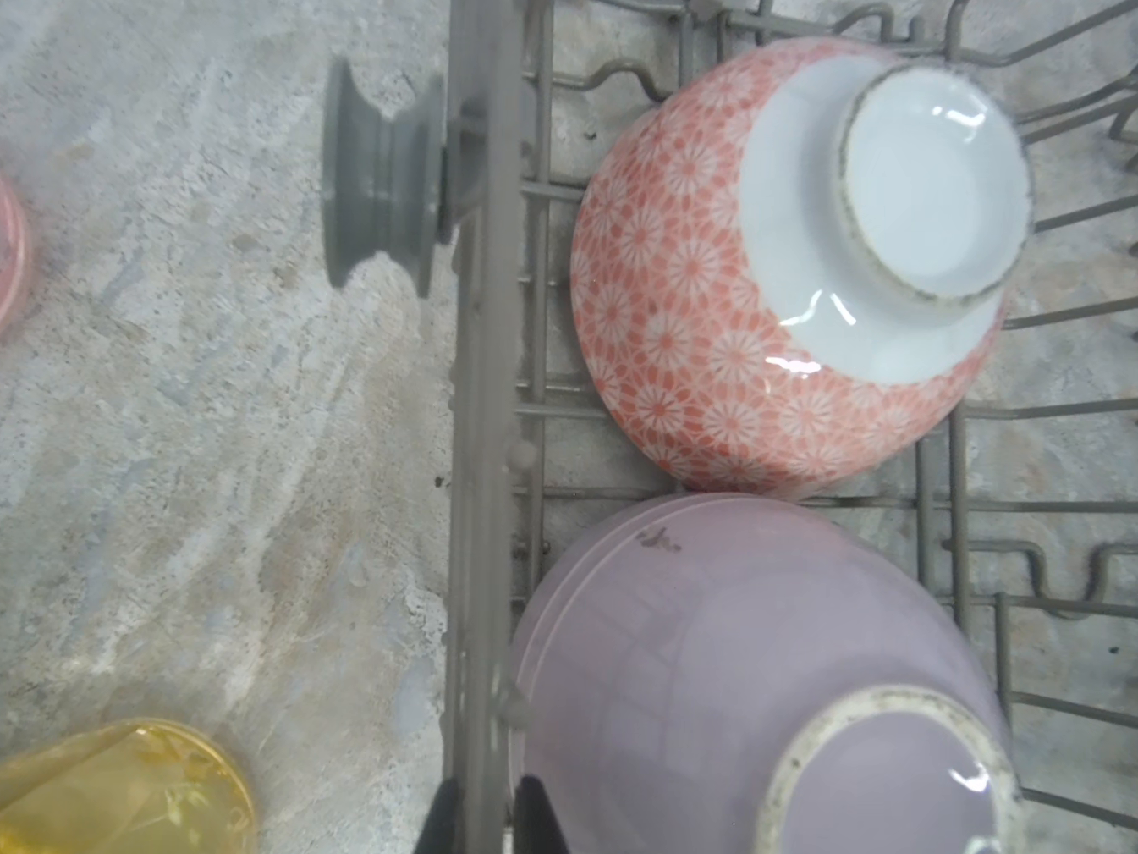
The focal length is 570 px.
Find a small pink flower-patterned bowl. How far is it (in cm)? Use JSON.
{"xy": [801, 234], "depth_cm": 11.6}
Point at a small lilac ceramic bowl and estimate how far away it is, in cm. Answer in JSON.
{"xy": [761, 746], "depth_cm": 9.4}
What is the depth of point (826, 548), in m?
0.11
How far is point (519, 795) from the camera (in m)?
0.09
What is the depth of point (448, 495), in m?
0.16
